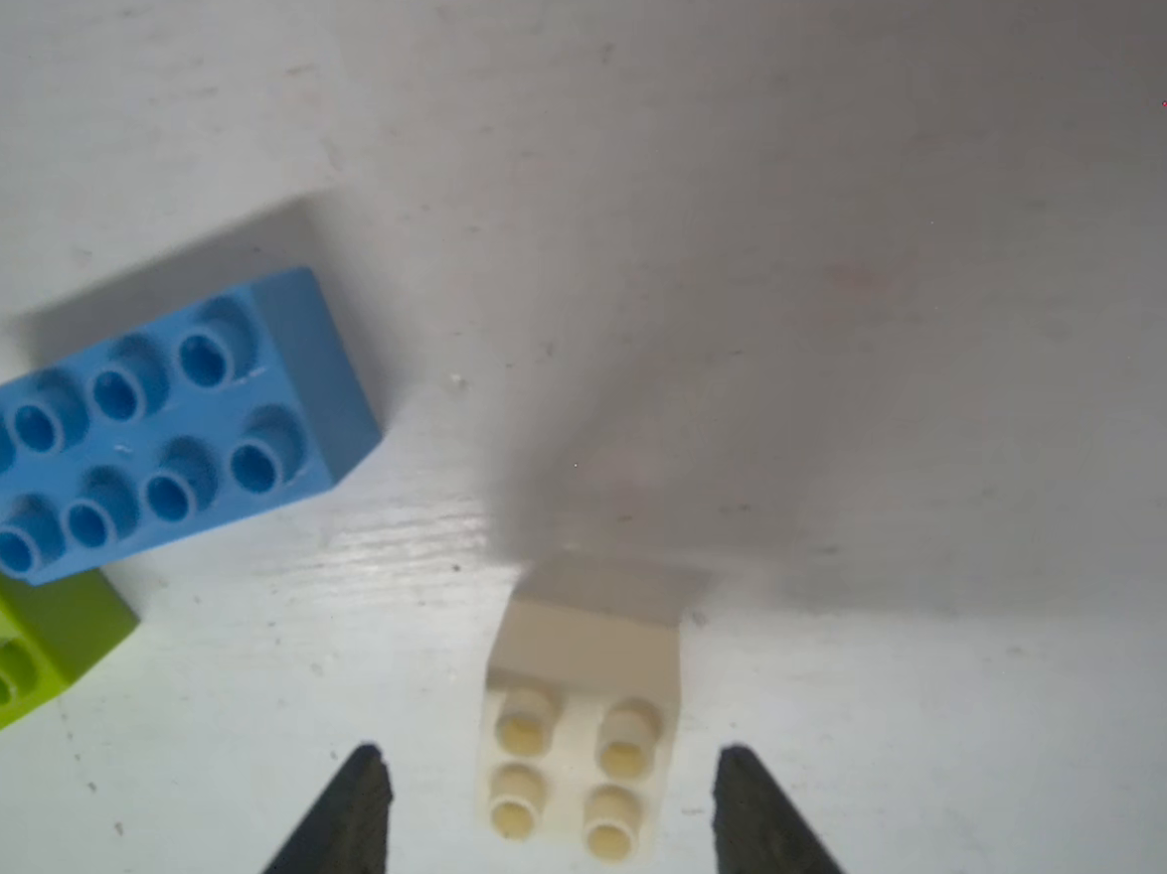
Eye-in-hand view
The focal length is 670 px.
1. Compute the norm of the vector from the light blue brick @ (159, 422) to the cream-white brick @ (580, 658). Answer in cm.
8 centimeters.
2. Would you say the cream-white brick @ (580, 658) is wider than 5 centimeters? Answer yes or no.
No.
3. Could you estimate how far the light blue brick @ (159, 422) is from the camera (cm)?
10 centimeters.
4. how far away is the cream-white brick @ (580, 658) from the camera in this shot
Answer in cm.
11 centimeters.
